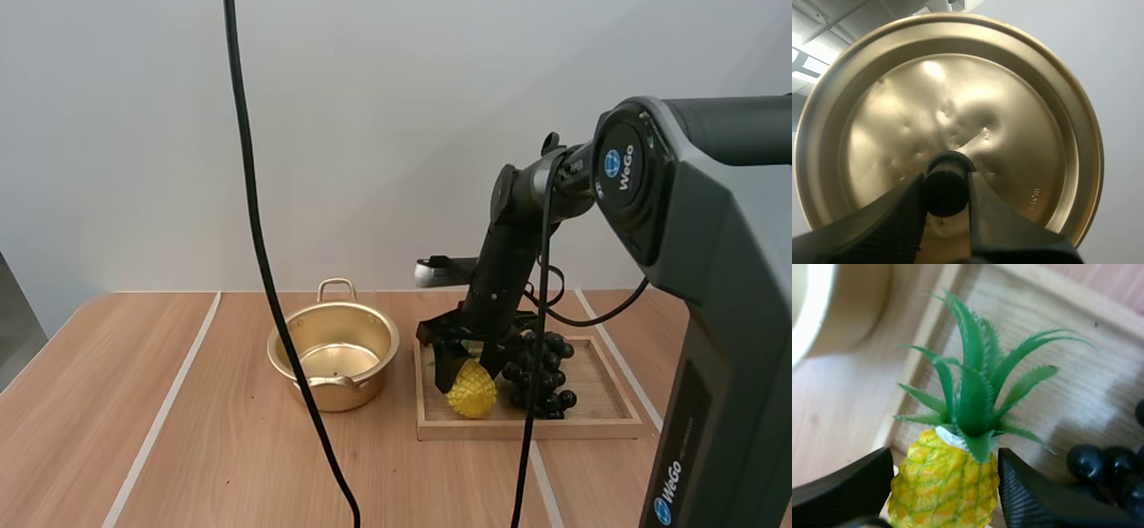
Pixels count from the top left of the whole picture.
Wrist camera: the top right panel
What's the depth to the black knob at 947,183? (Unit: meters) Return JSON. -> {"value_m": 0.115}
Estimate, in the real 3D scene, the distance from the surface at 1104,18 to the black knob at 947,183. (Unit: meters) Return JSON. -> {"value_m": 0.395}
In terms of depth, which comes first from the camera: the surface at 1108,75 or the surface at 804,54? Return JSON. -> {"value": "surface at 1108,75"}
